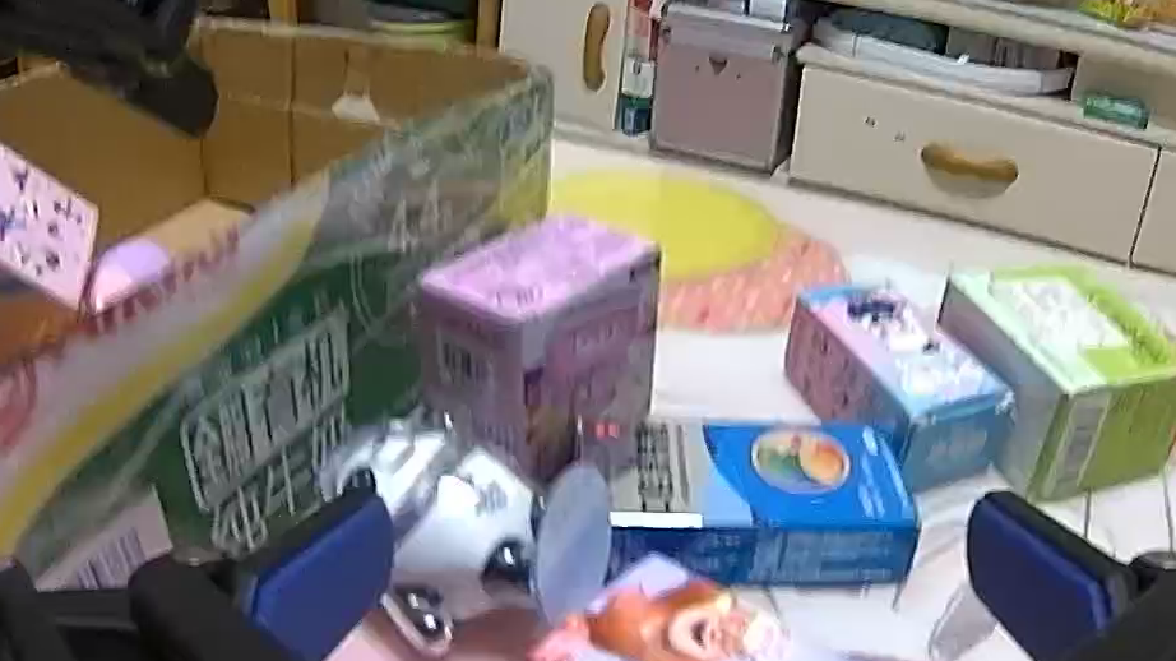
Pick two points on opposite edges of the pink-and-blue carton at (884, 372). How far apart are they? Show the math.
Real size ≈ 9.3 cm
Endpoints: (795, 302), (995, 460)
Size in pixels = √((995 - 795)² + (460 - 302)²) = 255 px
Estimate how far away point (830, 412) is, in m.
0.34
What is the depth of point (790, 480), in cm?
27.0
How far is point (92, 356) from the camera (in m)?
0.17
